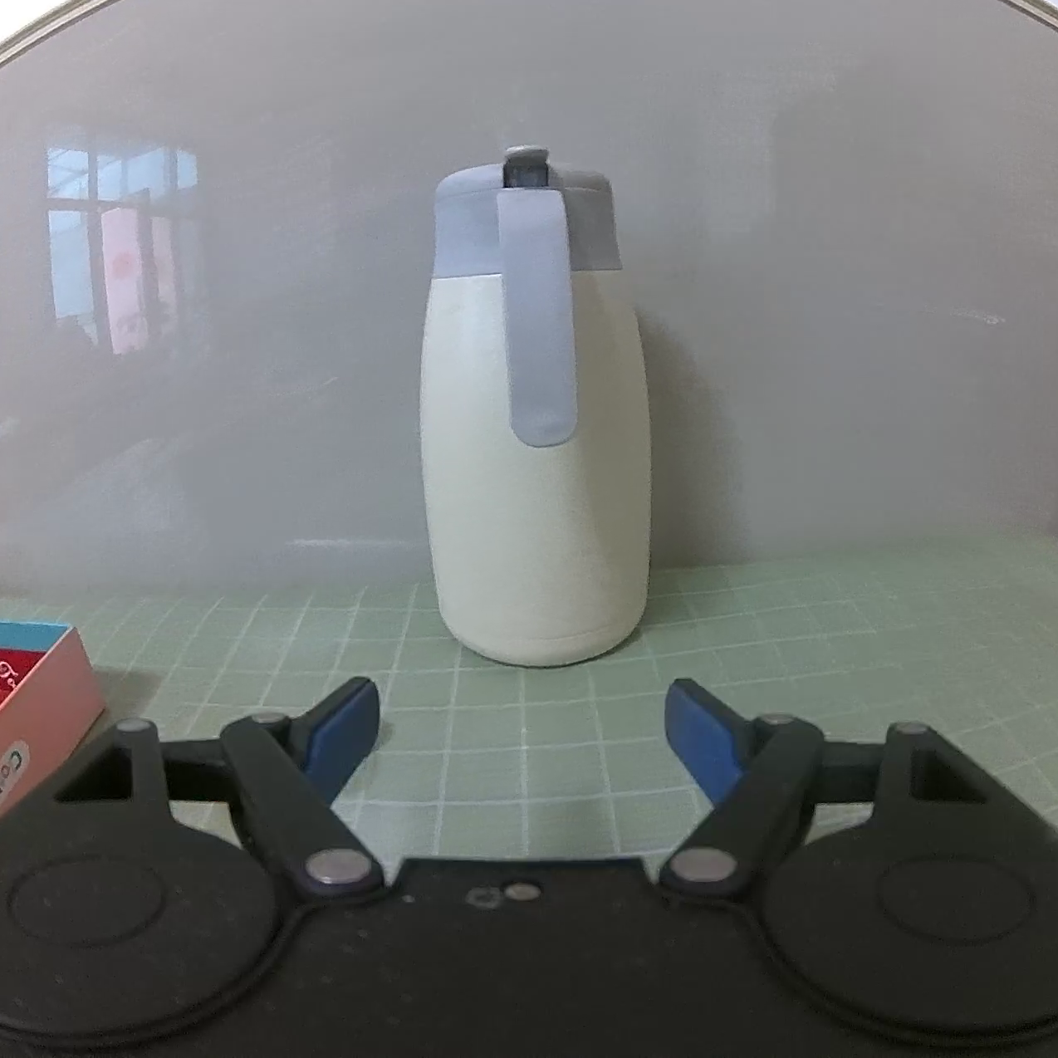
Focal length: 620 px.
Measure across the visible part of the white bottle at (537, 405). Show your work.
True span ≈ 11.7 cm
Opposite edges: (421, 409), (647, 403)
Apparent span = √((647 − 421)² + (409 − 403)²) = 226 px
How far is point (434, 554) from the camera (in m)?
0.352
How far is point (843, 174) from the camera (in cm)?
34.0
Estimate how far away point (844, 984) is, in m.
0.037
